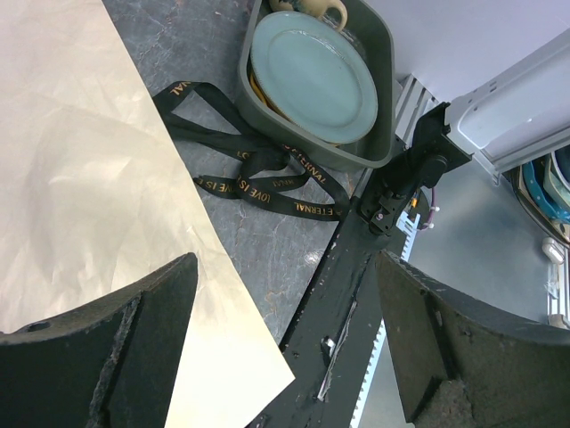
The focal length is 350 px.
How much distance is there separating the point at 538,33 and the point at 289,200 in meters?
0.558

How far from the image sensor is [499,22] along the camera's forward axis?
62.2 centimetres

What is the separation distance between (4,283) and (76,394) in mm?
295

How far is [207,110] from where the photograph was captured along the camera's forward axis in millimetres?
448

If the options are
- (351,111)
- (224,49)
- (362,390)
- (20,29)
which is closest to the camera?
(20,29)

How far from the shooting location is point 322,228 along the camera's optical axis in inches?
18.99

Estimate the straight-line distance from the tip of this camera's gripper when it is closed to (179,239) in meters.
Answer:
0.249

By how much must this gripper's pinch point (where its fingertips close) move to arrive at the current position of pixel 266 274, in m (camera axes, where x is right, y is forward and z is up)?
(-0.026, 0.266, -0.051)

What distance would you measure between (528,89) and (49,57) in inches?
19.87

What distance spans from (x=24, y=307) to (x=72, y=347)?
291mm

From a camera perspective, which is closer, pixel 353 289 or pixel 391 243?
pixel 353 289

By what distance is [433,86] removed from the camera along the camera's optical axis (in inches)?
29.77

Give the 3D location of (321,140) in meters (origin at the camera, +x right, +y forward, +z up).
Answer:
(0.041, 0.445, 0.096)

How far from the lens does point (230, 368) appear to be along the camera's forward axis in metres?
0.357

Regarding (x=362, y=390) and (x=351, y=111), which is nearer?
(x=362, y=390)

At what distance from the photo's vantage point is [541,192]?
76.0 cm

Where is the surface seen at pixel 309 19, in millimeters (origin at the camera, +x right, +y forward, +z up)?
(30, 539, 305)

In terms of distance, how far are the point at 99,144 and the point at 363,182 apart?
1.218ft

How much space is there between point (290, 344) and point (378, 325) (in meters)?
0.140

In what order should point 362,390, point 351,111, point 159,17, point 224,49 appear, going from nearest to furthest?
1. point 362,390
2. point 159,17
3. point 224,49
4. point 351,111

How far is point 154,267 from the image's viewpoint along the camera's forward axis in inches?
13.77

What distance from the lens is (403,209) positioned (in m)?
0.562

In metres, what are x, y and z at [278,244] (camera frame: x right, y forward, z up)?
(-0.015, 0.437, -0.036)

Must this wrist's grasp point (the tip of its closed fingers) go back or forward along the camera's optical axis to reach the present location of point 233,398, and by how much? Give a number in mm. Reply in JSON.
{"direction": "forward", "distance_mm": 200}

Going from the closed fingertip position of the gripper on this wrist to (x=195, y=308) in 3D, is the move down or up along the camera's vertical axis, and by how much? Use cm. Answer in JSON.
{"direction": "down", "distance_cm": 7.7}

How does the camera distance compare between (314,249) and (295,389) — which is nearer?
(295,389)

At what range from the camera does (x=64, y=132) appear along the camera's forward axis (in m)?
0.348
